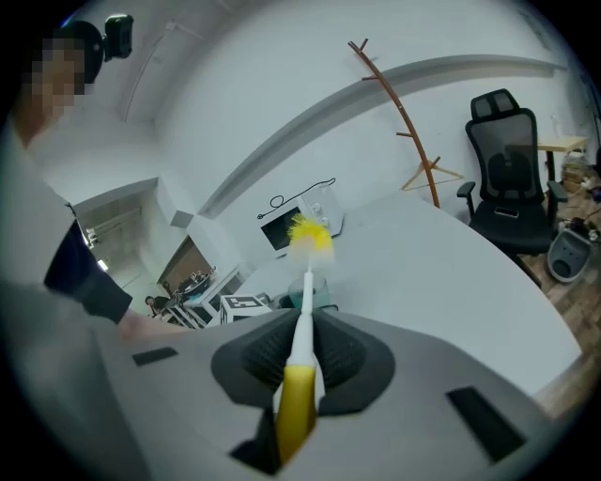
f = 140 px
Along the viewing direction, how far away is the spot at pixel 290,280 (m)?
0.537
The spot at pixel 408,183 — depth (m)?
0.743
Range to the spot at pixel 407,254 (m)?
0.321
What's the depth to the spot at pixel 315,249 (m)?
0.164
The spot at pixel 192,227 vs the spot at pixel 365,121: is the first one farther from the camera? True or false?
True
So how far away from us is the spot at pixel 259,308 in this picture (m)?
0.189
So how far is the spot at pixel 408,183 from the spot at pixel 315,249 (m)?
0.937
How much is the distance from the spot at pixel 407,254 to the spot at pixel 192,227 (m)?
1.960
